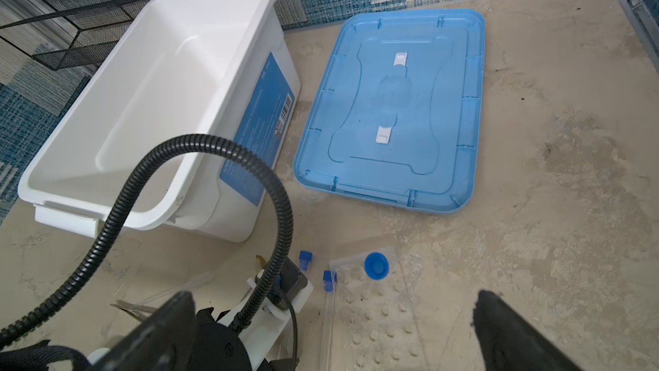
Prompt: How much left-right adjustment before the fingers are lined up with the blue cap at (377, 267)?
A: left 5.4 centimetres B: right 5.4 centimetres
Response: B

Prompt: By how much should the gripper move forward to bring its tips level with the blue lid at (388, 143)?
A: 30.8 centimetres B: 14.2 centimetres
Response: A

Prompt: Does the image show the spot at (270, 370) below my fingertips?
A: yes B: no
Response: A

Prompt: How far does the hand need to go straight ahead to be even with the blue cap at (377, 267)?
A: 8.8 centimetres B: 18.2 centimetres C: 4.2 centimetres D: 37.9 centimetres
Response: B

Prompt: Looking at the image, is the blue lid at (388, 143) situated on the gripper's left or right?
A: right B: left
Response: A

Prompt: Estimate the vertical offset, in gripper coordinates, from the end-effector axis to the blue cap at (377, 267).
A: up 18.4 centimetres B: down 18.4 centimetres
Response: B

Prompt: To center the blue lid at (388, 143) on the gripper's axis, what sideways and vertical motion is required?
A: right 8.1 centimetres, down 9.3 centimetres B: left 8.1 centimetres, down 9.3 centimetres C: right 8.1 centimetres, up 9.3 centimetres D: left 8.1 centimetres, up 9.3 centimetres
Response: A

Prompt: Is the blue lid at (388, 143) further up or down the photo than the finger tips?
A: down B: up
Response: B

